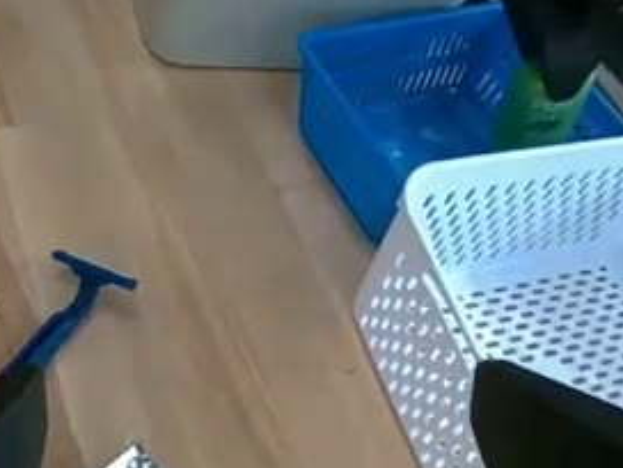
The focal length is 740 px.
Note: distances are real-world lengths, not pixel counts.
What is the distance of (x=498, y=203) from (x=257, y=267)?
114mm

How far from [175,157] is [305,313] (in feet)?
0.35

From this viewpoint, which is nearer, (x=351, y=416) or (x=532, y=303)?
(x=351, y=416)

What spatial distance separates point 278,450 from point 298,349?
0.164 ft

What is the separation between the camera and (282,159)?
0.41 metres

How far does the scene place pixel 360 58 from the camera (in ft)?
1.35

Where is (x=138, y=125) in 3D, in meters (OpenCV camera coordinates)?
(-0.093, -0.058, 0.390)

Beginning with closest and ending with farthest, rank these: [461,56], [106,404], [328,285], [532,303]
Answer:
[106,404], [328,285], [532,303], [461,56]

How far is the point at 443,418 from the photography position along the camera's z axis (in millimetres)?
299

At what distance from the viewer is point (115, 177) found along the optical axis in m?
0.37

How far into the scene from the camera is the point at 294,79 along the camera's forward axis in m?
0.45

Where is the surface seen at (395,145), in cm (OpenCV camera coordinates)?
(4.5, -5.0, 43.9)

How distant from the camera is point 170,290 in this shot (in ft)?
1.11

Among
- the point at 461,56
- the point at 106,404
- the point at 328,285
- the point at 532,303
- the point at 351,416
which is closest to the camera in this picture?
the point at 106,404

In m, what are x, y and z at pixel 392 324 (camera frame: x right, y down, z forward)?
(0.033, 0.039, 0.322)

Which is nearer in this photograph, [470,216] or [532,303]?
[470,216]

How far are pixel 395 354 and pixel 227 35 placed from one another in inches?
7.85

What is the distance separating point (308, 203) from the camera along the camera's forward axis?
15.55 inches

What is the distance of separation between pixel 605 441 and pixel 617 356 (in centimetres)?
33.6

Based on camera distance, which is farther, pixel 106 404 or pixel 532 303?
pixel 532 303

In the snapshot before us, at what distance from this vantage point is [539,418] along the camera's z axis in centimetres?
9.3

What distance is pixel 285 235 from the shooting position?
378 millimetres

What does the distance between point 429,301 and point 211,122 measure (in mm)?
176
